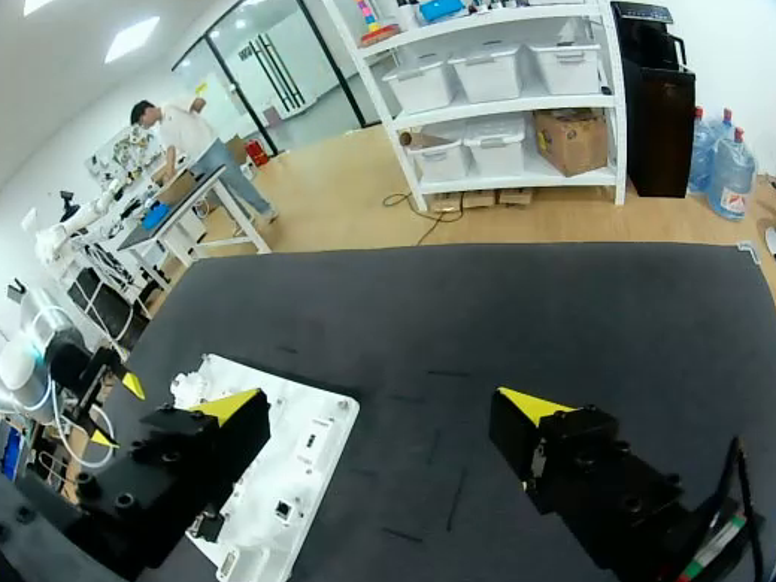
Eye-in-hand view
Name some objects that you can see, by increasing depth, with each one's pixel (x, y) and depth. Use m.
white plastic bin: [566, 67]; 0.854 m
white plastic bin: [488, 72]; 1.007 m
white storage shelf: [534, 94]; 1.025 m
cardboard box: [573, 141]; 1.105 m
white plastic bin: [424, 84]; 1.189 m
white plastic bin: [496, 146]; 1.301 m
white storage shelf: [537, 172]; 1.329 m
cardboard box: [509, 196]; 1.444 m
white plastic bin: [448, 161]; 1.469 m
cardboard box: [173, 193]; 1.541 m
cardboard box: [476, 197]; 1.543 m
cardboard box: [445, 202]; 1.660 m

